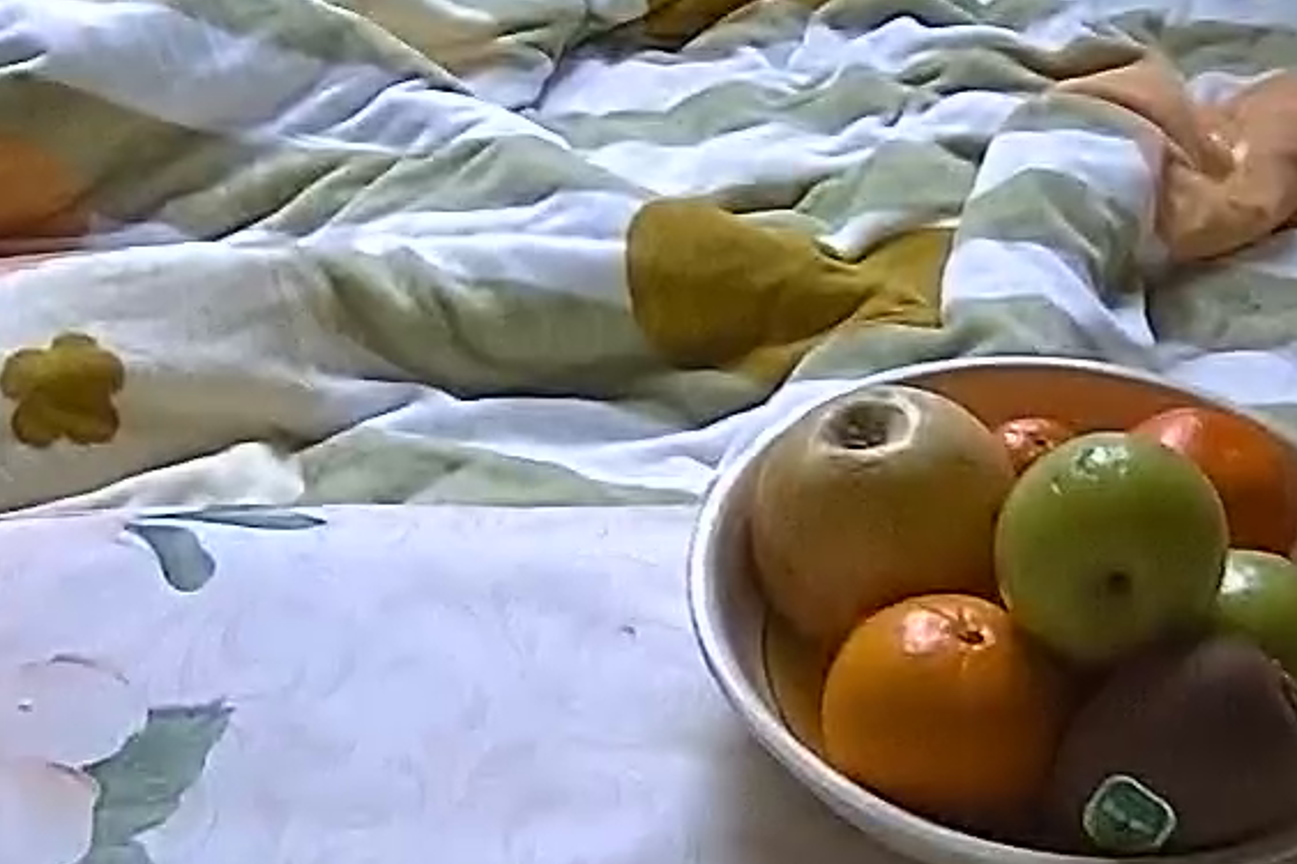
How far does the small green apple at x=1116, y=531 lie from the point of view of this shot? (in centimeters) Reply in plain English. From the lens, the small green apple at x=1116, y=531 is about 37.4 cm away.
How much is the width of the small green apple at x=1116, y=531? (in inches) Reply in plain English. To fit around the small green apple at x=1116, y=531, the fingers should spread 2.1 in.
